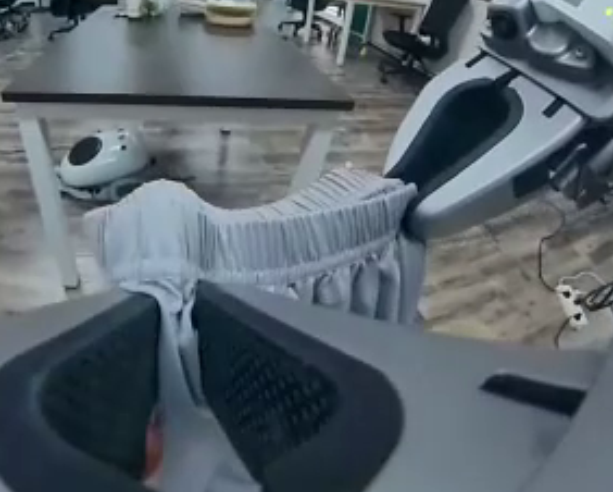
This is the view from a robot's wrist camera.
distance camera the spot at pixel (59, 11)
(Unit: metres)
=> 2.272 m.
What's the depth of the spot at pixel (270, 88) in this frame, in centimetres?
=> 71.0 cm.
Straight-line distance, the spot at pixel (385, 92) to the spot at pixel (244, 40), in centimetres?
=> 241.0 cm.
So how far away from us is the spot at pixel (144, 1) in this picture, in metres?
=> 0.997 m.
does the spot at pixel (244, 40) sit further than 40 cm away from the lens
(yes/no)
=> Yes.
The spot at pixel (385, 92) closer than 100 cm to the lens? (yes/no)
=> No.
